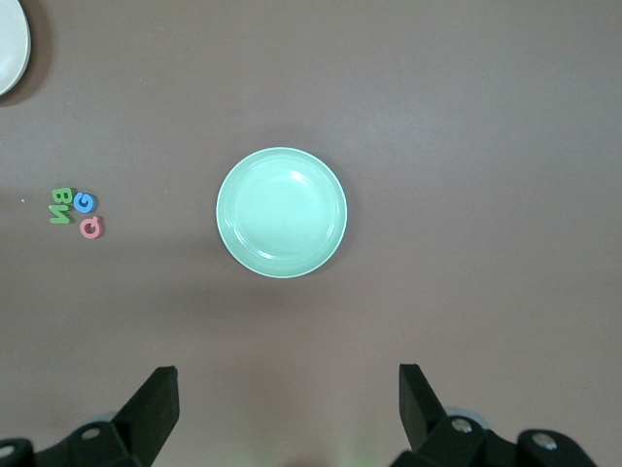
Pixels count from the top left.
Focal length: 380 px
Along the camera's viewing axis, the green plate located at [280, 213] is 59 centimetres out.
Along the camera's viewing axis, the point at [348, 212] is 59 centimetres out.
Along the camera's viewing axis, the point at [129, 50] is 56 centimetres out.
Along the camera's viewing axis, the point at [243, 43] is 56 centimetres out.
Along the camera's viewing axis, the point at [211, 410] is 65 centimetres out.
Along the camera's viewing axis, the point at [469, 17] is 54 centimetres out.
